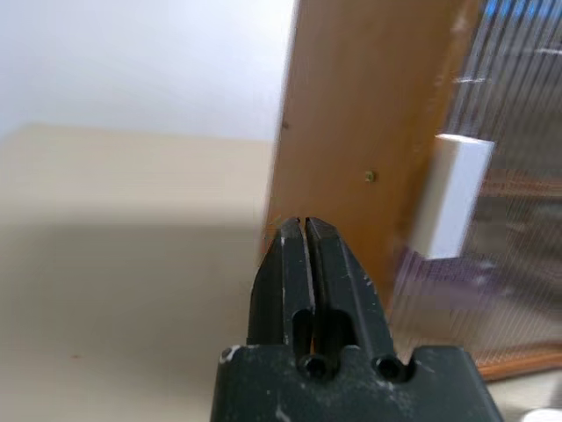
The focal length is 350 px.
[request] When you look at this photo, can you tell me which of the two, point (328,251) or point (439,209), is positioned farther away from the camera that took it? Answer in JSON.
[reply] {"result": "point (439,209)"}
[request] Depth comparison between point (298,243) and point (436,164): which is farther? Answer in JSON.
[reply] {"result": "point (436,164)"}
[request] I'd like the distance from the camera to point (398,321). (Unit: cm) Answer in JSON.
[reply] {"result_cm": 18.1}
